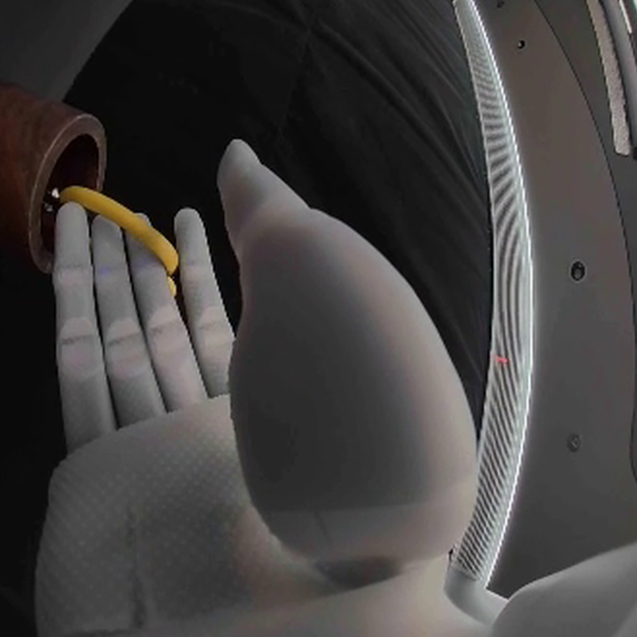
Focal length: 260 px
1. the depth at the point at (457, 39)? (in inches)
59.4 inches
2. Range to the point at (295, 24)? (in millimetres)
657 millimetres
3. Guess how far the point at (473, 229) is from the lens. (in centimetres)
125.2 centimetres
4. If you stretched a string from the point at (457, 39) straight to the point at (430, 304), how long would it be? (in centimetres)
195.0 centimetres
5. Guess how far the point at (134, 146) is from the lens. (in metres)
0.424 metres
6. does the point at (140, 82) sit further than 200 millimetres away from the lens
Yes
